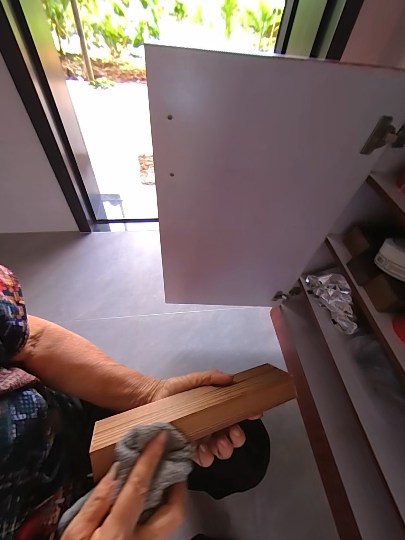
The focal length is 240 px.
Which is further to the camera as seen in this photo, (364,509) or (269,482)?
(269,482)

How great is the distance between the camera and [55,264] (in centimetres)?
100.2

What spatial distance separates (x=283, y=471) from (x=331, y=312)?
0.43 meters

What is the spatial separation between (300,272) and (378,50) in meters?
0.67

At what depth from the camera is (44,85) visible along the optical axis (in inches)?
28.74

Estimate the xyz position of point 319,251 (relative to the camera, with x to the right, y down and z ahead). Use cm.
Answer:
(31.5, -5.1, 64.5)

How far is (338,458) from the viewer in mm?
575

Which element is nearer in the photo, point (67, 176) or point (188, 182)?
point (188, 182)

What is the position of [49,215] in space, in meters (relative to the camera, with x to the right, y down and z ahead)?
(-0.669, -0.239, 1.051)

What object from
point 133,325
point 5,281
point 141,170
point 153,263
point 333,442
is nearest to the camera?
point 5,281

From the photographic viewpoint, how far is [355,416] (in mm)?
566

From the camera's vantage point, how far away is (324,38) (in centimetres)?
70.7

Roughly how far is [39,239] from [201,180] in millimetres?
920

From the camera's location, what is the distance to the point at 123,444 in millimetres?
227

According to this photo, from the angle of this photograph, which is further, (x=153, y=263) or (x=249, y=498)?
(x=153, y=263)

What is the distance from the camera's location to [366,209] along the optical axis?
51.4 centimetres

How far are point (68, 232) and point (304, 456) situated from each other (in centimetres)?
120.4

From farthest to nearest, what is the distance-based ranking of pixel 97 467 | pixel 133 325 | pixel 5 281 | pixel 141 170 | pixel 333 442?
pixel 141 170
pixel 133 325
pixel 333 442
pixel 5 281
pixel 97 467

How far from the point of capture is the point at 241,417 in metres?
0.28

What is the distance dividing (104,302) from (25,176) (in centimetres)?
57.5

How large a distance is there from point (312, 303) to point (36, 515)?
65.1cm

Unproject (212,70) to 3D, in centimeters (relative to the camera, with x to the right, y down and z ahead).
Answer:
(1.4, -27.2, 32.7)

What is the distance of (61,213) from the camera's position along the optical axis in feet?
3.40
